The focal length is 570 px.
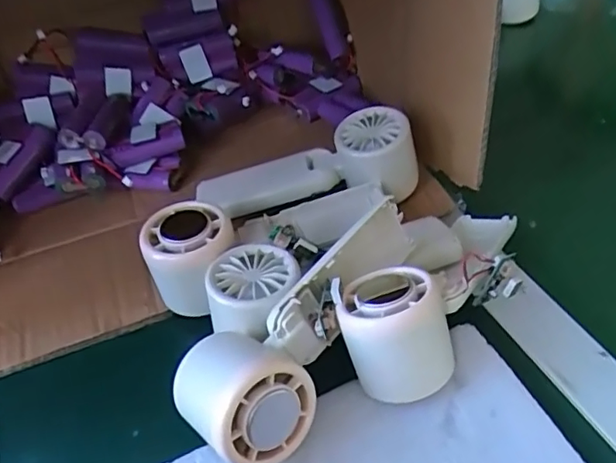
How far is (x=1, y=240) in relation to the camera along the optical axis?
43.3 centimetres

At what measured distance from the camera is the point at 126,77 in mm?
494

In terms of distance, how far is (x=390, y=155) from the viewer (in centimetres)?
39.5

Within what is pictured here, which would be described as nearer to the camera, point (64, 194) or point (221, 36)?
point (64, 194)

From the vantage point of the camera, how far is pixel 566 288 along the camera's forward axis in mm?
1166

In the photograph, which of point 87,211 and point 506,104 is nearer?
point 87,211

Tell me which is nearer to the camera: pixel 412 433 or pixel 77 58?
pixel 412 433

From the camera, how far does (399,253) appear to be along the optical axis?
351 mm

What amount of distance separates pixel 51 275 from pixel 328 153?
0.724ft

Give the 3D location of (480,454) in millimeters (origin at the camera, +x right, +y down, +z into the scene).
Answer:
(86, 112, 280)

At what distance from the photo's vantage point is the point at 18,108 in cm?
48.7

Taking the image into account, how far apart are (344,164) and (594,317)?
3.339 ft

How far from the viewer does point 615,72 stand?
76.9 cm

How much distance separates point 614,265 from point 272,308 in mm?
1058

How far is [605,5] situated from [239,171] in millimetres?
535

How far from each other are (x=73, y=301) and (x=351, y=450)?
223mm

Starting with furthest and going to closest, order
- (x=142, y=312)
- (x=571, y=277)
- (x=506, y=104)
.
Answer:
(x=571, y=277) > (x=506, y=104) > (x=142, y=312)

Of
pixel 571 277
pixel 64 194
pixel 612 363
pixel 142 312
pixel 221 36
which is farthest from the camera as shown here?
pixel 571 277

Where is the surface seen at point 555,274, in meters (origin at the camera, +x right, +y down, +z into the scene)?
(0.502, 0.086, 1.137)

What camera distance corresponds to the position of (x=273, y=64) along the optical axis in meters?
0.530

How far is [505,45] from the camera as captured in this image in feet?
2.287

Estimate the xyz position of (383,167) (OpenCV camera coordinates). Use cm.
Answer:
(5.3, -4.5, 39.9)

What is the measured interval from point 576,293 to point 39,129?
42.07 inches
